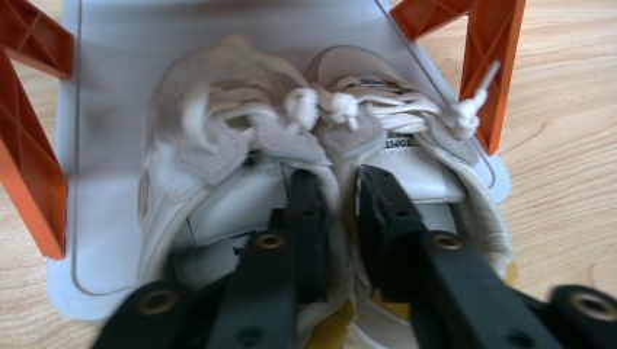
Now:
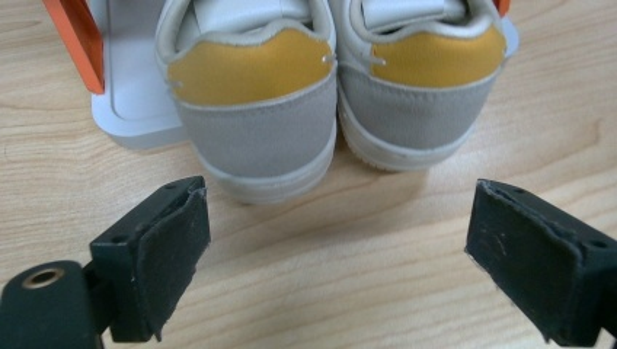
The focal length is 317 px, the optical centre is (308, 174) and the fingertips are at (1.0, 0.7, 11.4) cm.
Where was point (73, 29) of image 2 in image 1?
[28, 190]
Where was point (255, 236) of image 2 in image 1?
out of view
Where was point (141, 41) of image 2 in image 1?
[117, 177]
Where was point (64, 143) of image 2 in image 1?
[6, 319]
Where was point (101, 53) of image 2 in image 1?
[64, 201]
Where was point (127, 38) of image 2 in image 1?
[98, 176]
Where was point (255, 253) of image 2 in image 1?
out of view
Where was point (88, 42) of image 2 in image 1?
[49, 189]
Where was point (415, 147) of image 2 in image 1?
out of view
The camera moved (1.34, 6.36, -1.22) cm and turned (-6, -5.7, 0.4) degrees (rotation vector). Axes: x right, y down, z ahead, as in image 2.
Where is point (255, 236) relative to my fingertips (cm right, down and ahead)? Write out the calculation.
Same point in image 1: out of view, so can't triangulate
Depth by eye ≈ 14.6 cm
Right of the camera = (x − centre x) × depth ÷ focal length = (255 − 308) × 14.6 ÷ 317 = -2.4 cm
Down from the camera = (y − centre y) × depth ÷ focal length = (236 − 174) × 14.6 ÷ 317 = 2.9 cm
Offset = (right, down, depth) − fingertips = (-2.4, 2.9, 14.6) − (1.0, 0.7, 11.4) = (-3.4, 2.2, 3.2) cm
Between the fingers? no
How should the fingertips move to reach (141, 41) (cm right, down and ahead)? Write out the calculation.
Same point in image 1: (117, 177)
Lens distortion: small
With the camera's turn undone = (117, 177) rotated by (6, 5.7, -0.4) degrees = (157, 146)
Disparity in y = 146 − 41 = 105 px
Pixels from centre = 146 − 174 = -28 px
Depth = (focal length × move down − pixels from centre × move ahead) ÷ disparity = (317 × 6.36 − (-28) × (-1.22)) ÷ 105 = (2016.12 − 34.16) ÷ 105 = 1981.96 ÷ 105 = 18.9 cm
Right of the camera ≈ -10.0 cm
Down from the camera ≈ -8.1 cm
Offset = (right, down, depth) − fingertips = (-10.0, -8.1, 18.9) − (1.0, 0.7, 11.4) = (-11.0, -8.8, 7.5) cm
Between the fingers? no
